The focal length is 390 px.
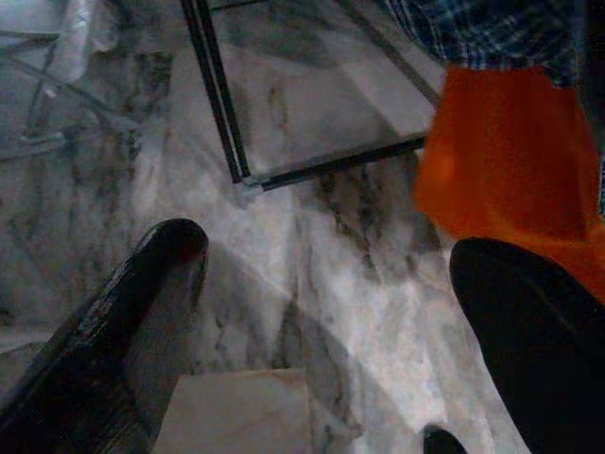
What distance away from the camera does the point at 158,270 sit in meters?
0.07

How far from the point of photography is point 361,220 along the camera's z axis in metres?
0.76

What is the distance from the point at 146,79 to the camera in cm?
91.5

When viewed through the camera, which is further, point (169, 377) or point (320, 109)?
point (320, 109)

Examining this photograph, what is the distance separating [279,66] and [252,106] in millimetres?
140

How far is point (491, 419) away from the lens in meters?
0.61

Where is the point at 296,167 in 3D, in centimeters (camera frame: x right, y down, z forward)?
(-2.0, -12.3, 81.4)

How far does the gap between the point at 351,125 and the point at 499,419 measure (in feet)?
2.08

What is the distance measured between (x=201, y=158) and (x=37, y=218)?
0.35 m

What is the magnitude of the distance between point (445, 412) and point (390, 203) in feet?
1.28

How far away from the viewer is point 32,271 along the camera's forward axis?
28.11 inches

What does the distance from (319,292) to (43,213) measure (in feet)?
1.91

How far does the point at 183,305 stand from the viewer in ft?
0.28

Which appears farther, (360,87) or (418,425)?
(360,87)

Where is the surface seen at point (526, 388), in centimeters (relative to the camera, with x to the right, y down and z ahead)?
(4.3, 3.2, 7.4)

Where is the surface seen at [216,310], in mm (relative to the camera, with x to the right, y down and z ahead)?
(-158, 152, 681)

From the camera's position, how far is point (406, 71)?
94.4 cm

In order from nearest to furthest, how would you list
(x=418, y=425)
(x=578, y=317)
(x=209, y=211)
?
(x=578, y=317)
(x=418, y=425)
(x=209, y=211)

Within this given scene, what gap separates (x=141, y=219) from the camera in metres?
0.76

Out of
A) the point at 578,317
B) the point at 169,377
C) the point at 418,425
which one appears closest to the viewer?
the point at 578,317

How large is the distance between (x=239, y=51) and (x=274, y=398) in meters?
0.81

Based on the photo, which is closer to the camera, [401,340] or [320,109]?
[401,340]

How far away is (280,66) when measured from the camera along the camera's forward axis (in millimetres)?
939
